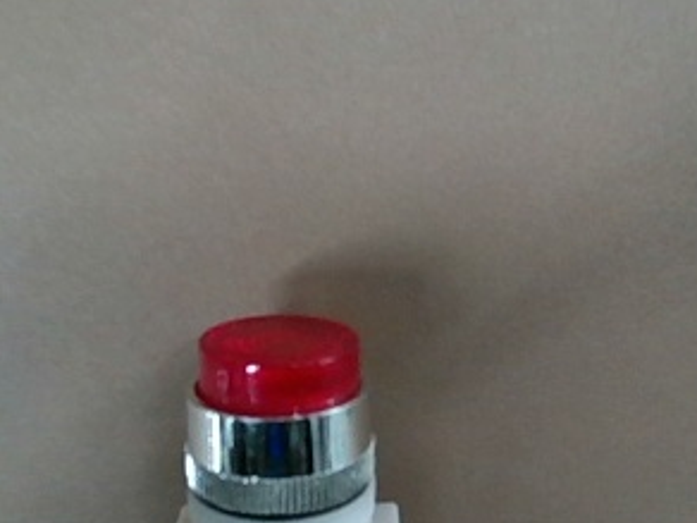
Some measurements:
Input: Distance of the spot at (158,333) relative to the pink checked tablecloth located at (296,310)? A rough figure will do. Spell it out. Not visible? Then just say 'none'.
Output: none
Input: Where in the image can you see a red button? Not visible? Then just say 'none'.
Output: (278,500)
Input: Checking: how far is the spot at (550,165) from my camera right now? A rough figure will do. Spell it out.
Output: Fourteen centimetres
